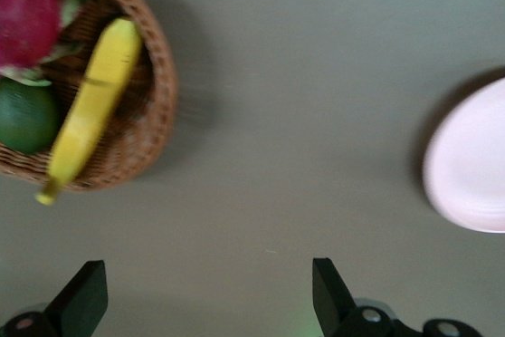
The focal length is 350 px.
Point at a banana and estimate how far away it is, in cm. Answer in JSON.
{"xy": [119, 46], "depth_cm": 30.9}
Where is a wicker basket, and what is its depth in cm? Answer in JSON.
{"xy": [138, 129], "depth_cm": 37.4}
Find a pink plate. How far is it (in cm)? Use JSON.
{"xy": [472, 154], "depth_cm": 38.9}
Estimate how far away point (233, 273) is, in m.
0.498
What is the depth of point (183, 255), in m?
0.492
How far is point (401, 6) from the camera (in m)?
0.342
